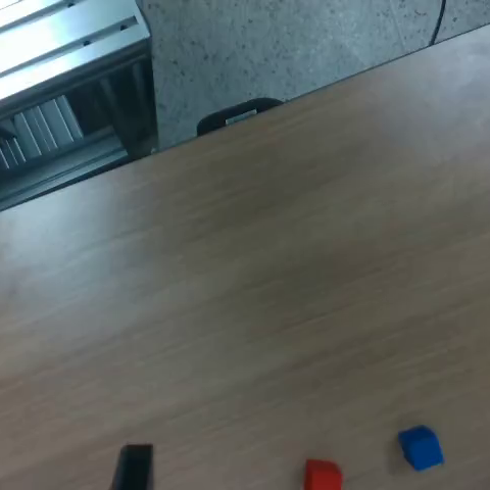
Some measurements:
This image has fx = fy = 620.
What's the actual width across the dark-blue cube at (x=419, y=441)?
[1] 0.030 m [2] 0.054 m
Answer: [1]
